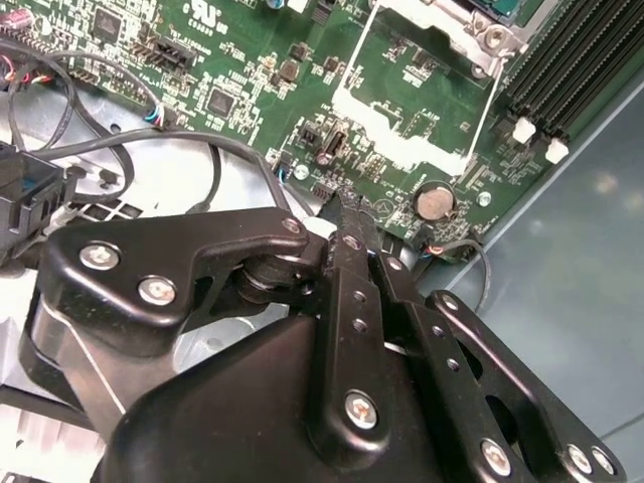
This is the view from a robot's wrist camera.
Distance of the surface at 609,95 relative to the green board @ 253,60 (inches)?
approximately 6.6 in
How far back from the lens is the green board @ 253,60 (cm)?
approximately 18.4 cm
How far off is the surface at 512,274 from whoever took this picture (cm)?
approximately 22.7 cm
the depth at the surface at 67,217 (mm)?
approximately 205 mm
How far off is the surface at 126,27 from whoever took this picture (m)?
approximately 0.178 m
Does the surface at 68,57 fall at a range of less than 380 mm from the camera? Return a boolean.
true
